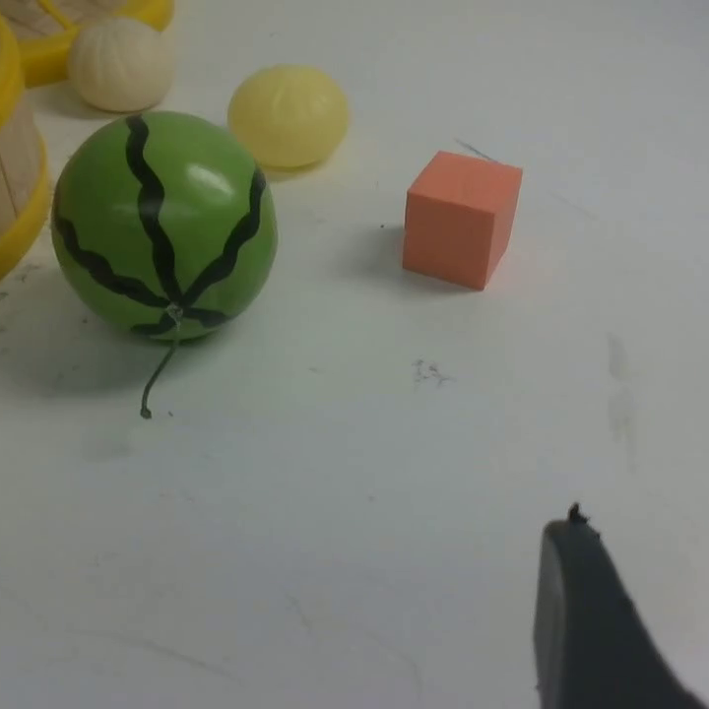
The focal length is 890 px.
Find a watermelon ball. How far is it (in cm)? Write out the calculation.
Position in the image: (162, 225)
Edge pixels: (107, 124), (221, 326)
Size in pixels = √((221 - 107)² + (326 - 124)²) = 232 px
True size ≈ 7.5 cm
Depth = focal length · true size / size in pixels = 890 · 7.5 / 232 = 28.8 cm
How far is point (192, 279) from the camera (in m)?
0.285
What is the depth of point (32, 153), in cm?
36.4
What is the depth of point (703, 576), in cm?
25.5
